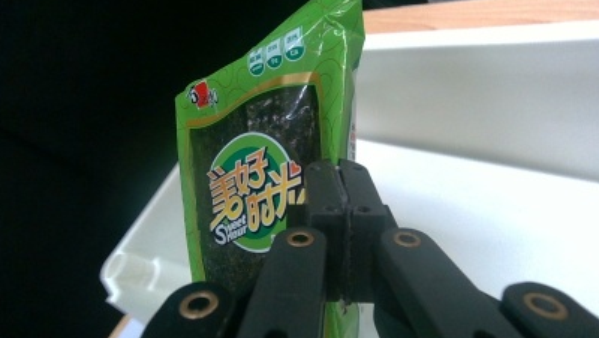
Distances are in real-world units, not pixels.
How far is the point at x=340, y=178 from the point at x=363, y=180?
~7 mm.
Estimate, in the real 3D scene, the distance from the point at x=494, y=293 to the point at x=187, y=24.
~1052 mm.
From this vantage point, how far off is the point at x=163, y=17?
~930 mm.
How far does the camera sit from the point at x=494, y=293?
~156 mm.
